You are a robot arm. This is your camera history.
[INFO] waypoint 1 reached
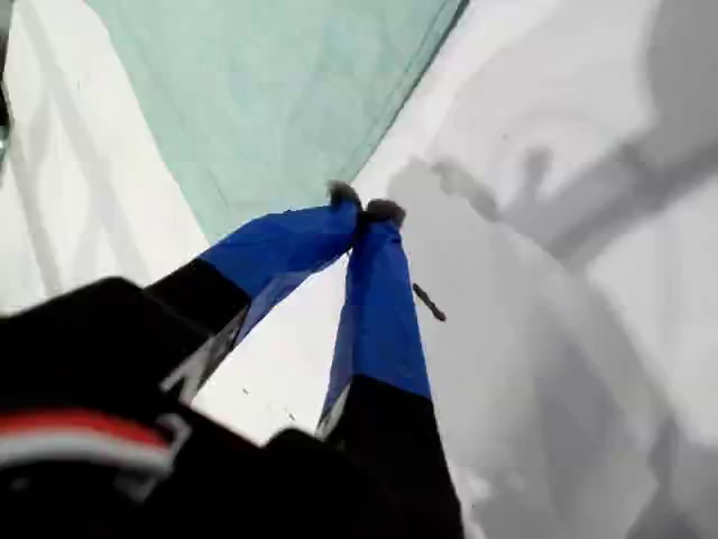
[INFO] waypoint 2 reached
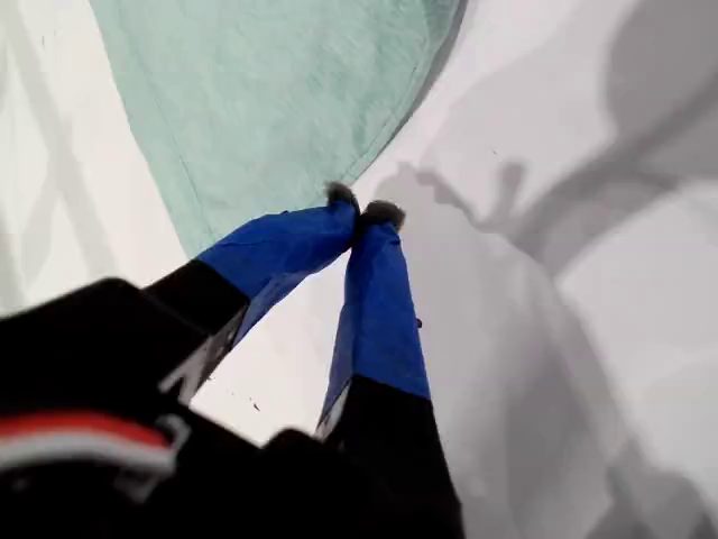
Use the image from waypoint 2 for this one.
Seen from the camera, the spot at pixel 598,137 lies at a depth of seventeen centimetres.
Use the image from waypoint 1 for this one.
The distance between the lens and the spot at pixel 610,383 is seventeen centimetres.
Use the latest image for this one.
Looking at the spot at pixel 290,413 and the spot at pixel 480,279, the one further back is the spot at pixel 290,413.
